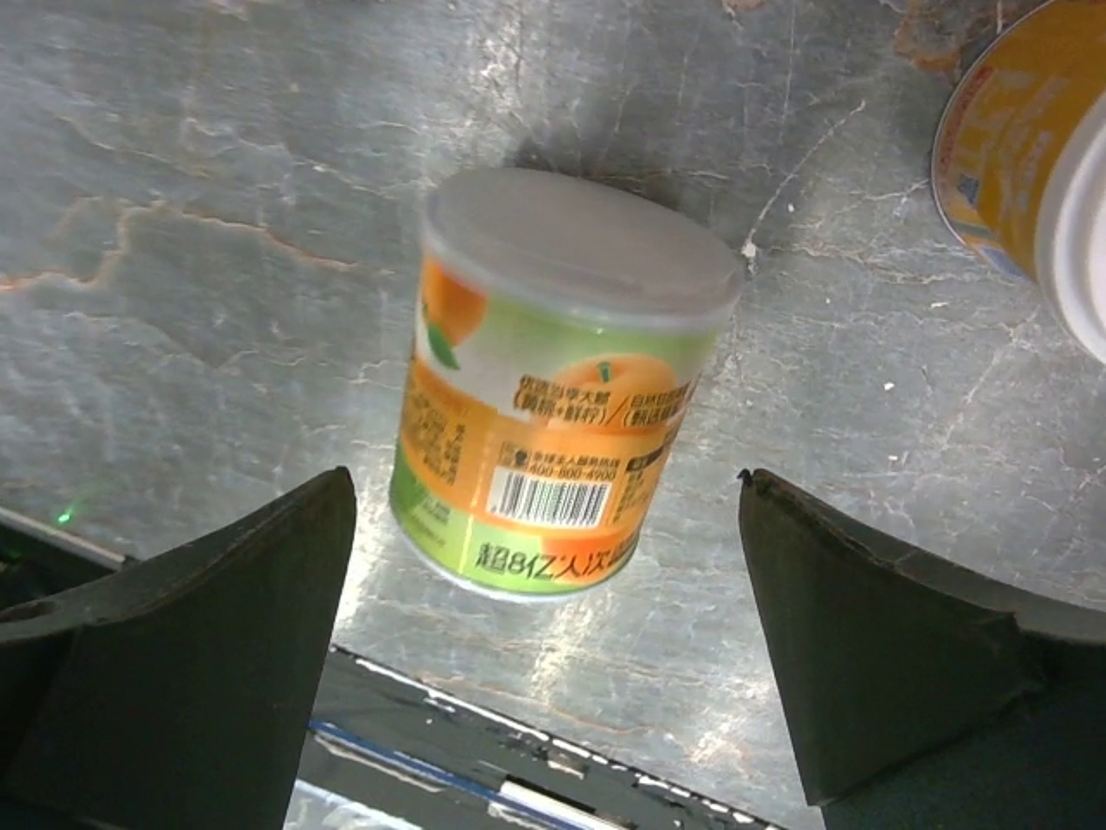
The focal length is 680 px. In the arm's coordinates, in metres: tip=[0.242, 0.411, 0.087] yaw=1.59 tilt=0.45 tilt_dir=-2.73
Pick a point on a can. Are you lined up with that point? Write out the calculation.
Can: pixel (574, 310)
Spot straight below the gripper: (544, 493)
Offset right in the picture ≈ 0.007 m
Offset up in the picture ≈ 0.043 m
Picture right, in the arm's axes = (cos(yaw), sin(yaw)) = (cos(1.59), sin(1.59)) = (-0.019, 1.000)
Picture up, in the arm's axes = (-sin(yaw), cos(yaw)) = (-1.000, -0.019)
Move = offset right × picture right + offset up × picture up = 0.007 × (-0.019, 1.000) + 0.043 × (-1.000, -0.019) = (-0.043, 0.006) m
Goal = tip + move = (0.242, 0.411) + (-0.043, 0.006) = (0.199, 0.417) m
Distance to move = √((-0.043)² + 0.006²) = 0.043 m
Lined up (within 0.02 m)? 0.043 ≥ 0.02, so no
